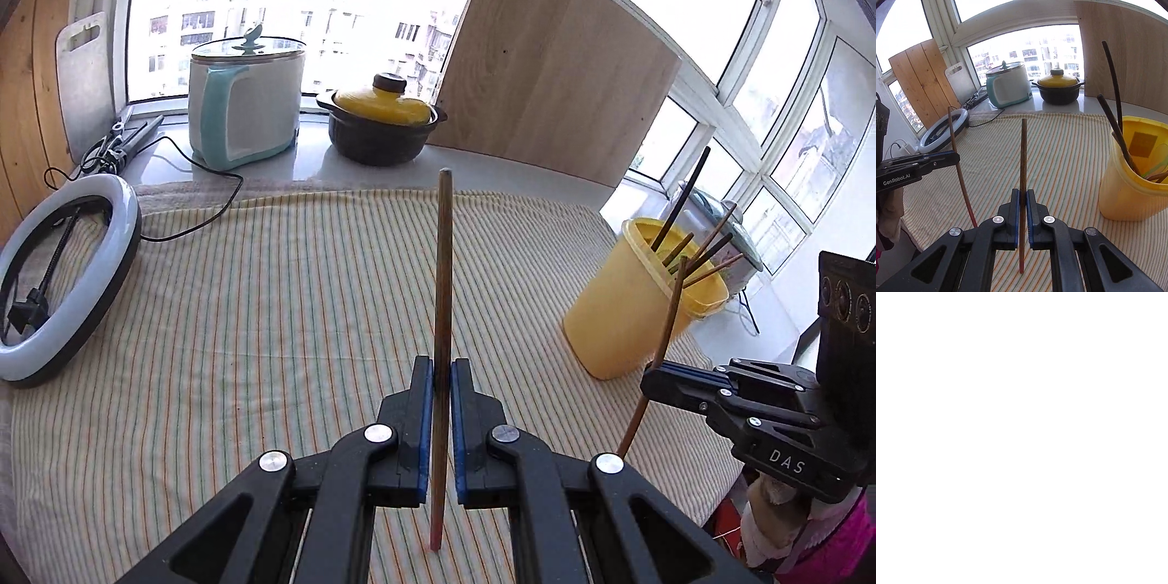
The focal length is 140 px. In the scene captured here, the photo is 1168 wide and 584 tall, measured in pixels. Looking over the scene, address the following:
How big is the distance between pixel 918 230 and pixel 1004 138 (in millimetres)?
349

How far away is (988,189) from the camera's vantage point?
28.2cm

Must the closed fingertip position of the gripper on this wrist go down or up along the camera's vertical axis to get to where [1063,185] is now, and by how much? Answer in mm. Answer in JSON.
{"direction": "down", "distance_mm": 30}

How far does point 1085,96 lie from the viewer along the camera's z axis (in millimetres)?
497

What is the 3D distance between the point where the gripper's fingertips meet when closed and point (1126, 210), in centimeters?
15.0

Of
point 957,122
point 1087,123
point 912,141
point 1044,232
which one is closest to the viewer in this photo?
point 1044,232

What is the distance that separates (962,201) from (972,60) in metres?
0.76

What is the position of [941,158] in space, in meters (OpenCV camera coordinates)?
(-0.105, 0.014, 0.159)

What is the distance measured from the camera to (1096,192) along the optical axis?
8.84 inches

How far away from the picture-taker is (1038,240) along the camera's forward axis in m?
0.06

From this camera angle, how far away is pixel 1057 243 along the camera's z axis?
55mm

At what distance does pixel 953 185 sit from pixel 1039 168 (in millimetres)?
217

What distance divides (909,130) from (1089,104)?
0.76 metres

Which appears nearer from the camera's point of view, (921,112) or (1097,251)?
(1097,251)

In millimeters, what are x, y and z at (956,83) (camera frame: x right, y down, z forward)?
(-354, -344, 635)

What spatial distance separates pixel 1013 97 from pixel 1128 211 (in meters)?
0.51

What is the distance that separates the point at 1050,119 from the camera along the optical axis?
412 mm

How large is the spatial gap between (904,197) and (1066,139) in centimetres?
52.7

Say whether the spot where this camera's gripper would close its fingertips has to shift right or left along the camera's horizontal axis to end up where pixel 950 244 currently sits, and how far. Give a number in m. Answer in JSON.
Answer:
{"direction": "left", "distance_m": 0.035}

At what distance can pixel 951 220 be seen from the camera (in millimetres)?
239

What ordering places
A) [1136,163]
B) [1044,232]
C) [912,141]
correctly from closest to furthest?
[1044,232] → [1136,163] → [912,141]

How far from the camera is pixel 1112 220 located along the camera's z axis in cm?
17.7

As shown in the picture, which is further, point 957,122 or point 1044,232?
point 957,122

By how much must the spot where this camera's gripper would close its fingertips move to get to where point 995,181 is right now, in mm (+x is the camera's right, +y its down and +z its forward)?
(-59, 32, 167)

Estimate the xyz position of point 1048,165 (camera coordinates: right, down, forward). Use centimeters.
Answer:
(5.8, 4.2, 29.6)

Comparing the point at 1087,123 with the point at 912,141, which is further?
the point at 912,141

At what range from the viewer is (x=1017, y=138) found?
38.2 centimetres
